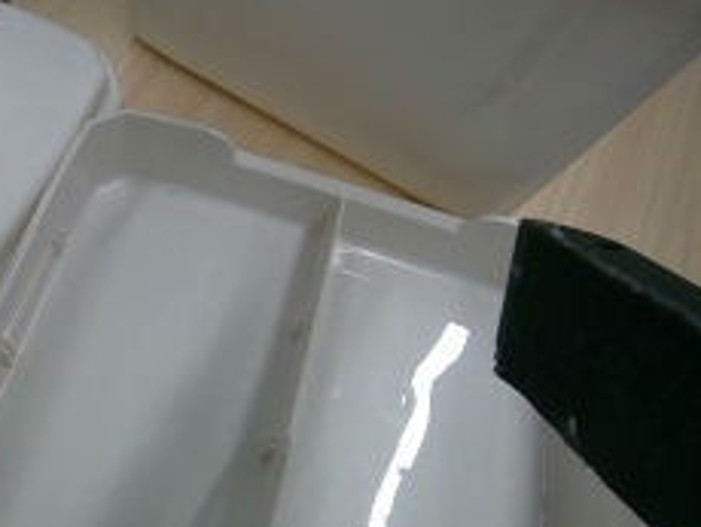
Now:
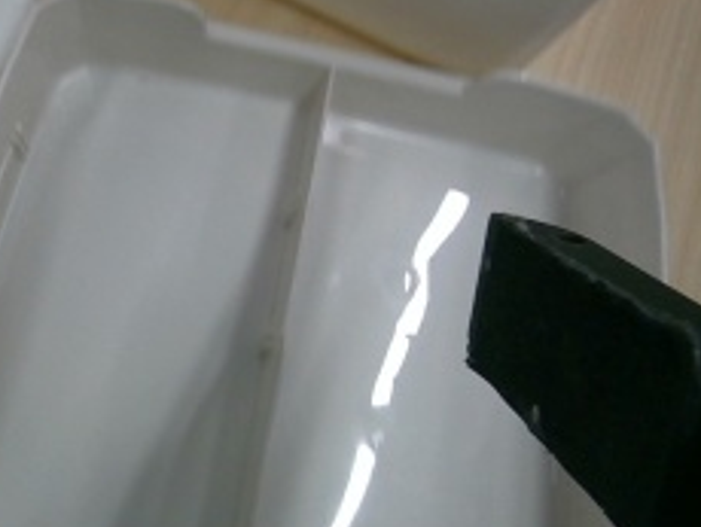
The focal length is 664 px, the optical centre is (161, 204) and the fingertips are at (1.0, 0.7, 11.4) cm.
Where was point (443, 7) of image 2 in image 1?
[442, 155]
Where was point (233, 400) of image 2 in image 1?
[236, 498]
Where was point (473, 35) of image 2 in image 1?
[469, 180]
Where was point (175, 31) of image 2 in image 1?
[205, 155]
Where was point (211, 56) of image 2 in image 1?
[235, 179]
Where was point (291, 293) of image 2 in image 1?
[297, 401]
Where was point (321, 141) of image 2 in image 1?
[330, 263]
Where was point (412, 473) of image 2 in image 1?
out of view
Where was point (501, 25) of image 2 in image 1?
[492, 175]
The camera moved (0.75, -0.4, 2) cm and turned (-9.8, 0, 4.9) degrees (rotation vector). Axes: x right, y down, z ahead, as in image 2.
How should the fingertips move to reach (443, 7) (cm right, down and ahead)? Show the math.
Match in image 1: (442, 155)
Lens distortion: small
Corrected for the turn = (442, 155) rotated by (9.8, 0, -4.9) degrees = (440, 13)
Parallax in y = 13 - 7 = 6 px, too small to triangulate
Estimated depth ≈ 18.4 cm
Right of the camera = (x - centre x) × depth / focal length = (443 - 161) × 18.4 / 664 = 7.8 cm
Down from the camera = (y - centre y) × depth / focal length = (7 - 204) × 18.4 / 664 = -5.5 cm
Offset = (right, down, depth) - fingertips = (7.8, -5.5, 18.4) - (1.0, 0.7, 11.4) = (6.8, -6.2, 7.0) cm
If I closed now, would that point be between the fingertips? no
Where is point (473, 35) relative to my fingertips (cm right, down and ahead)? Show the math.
Match in image 1: (469, 180)
Lens distortion: small
Corrected for the turn = (469, 180) rotated by (9.8, 0, -4.9) degrees = (468, 37)
Parallax in x = 468 - 473 = -5 px, too small to triangulate
Estimated depth ≈ 18.6 cm
Right of the camera = (x - centre x) × depth / focal length = (473 - 161) × 18.6 / 664 = 8.7 cm
Down from the camera = (y - centre y) × depth / focal length = (35 - 204) × 18.6 / 664 = -4.7 cm
Offset = (right, down, depth) - fingertips = (8.7, -4.7, 18.6) - (1.0, 0.7, 11.4) = (7.7, -5.4, 7.2) cm
If I closed now, would that point be between the fingertips? no
